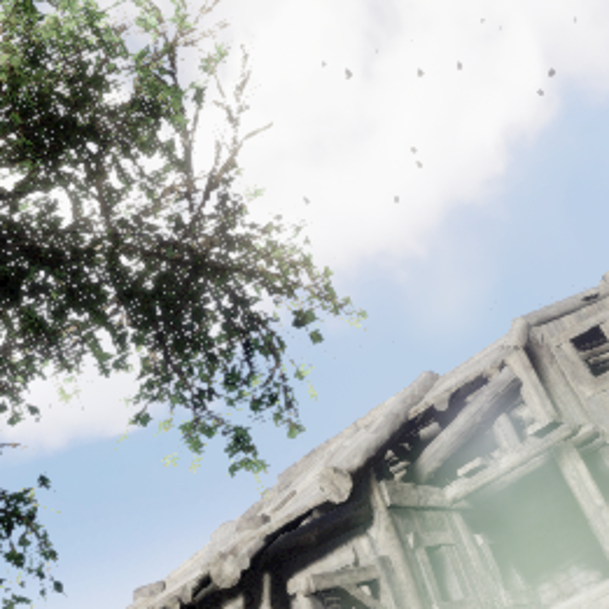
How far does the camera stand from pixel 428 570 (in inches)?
441

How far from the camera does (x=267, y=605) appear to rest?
38.3 ft

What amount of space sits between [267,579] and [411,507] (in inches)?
99.6

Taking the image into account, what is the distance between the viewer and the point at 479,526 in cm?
1363

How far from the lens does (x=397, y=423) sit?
43.2ft

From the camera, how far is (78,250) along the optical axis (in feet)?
12.5

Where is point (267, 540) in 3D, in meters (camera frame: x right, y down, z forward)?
(-0.50, 3.70, 11.70)

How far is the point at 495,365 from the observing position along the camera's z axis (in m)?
12.9

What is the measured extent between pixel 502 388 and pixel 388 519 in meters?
3.35

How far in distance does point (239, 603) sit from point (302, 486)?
2.50m

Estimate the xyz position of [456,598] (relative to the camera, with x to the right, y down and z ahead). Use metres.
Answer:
(2.48, 4.85, 11.65)

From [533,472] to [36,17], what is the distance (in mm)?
12042

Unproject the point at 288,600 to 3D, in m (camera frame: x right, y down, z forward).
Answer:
(-0.20, 4.73, 11.81)

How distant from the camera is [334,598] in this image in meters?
16.5

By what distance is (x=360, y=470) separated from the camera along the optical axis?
11264 mm

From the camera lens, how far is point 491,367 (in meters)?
12.8
